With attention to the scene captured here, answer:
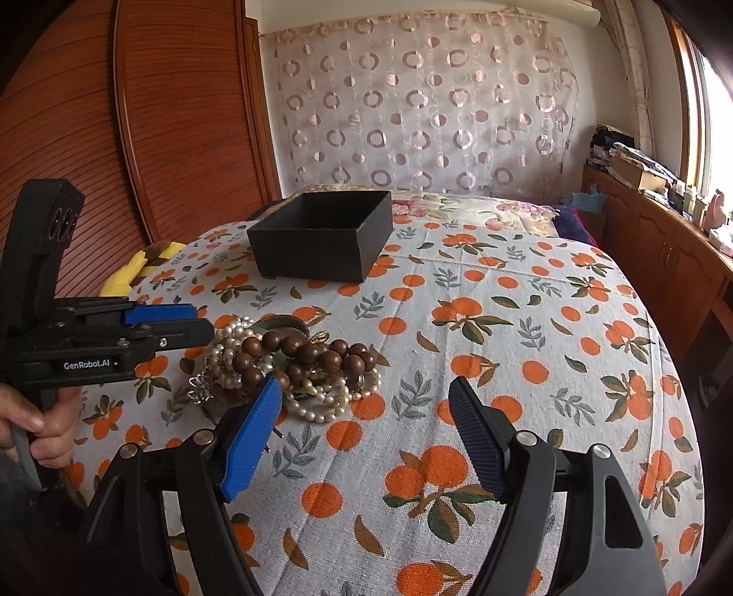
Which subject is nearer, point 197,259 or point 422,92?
point 197,259

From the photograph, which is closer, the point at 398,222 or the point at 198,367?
the point at 198,367

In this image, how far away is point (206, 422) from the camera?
0.16m

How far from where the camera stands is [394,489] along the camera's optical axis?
0.406ft

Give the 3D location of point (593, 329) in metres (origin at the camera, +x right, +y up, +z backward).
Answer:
(0.201, -0.018, -0.188)

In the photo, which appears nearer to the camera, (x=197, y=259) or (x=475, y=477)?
(x=475, y=477)

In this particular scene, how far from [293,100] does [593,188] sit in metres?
2.33

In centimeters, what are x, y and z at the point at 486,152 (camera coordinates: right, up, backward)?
(87.6, 112.8, -167.3)

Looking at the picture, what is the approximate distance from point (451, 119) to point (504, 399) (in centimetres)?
207.3

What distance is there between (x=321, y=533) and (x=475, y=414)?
0.10m

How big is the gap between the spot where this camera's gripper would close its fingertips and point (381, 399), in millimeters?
46

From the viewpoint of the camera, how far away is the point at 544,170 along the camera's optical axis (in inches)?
61.24

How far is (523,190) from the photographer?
1.72m

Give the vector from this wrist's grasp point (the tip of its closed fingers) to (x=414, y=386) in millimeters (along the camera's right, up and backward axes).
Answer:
(30, -13, -45)

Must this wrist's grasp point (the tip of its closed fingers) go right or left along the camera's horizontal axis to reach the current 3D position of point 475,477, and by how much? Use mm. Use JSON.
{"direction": "right", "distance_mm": 57}

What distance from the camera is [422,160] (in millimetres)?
1859

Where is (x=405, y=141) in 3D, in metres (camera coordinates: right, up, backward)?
(0.294, 1.231, -1.800)

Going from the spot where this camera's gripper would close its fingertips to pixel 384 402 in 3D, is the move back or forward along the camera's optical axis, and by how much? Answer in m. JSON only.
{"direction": "forward", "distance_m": 0.038}

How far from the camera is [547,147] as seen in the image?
145.3 centimetres

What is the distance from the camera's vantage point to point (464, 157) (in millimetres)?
1750

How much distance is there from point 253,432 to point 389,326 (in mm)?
153

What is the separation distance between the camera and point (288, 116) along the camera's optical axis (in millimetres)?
1845

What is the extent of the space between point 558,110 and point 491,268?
6.745 feet

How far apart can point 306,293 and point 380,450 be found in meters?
0.17

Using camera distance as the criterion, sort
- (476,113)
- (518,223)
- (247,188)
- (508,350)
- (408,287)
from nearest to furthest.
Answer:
(508,350)
(408,287)
(518,223)
(247,188)
(476,113)

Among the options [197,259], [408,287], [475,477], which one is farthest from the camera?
[197,259]

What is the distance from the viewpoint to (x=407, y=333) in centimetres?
21.2
